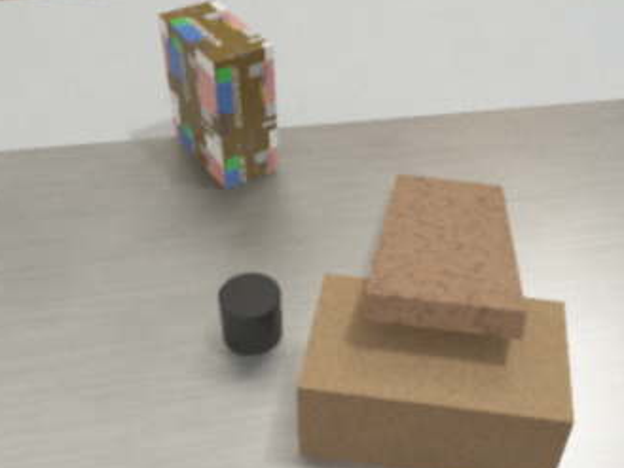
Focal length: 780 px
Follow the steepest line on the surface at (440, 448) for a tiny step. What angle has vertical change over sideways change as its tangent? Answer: about 90°
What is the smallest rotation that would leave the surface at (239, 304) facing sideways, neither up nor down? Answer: about 89°
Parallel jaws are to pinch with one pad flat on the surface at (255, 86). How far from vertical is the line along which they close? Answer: about 90°
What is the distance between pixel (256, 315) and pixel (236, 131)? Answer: about 15 cm
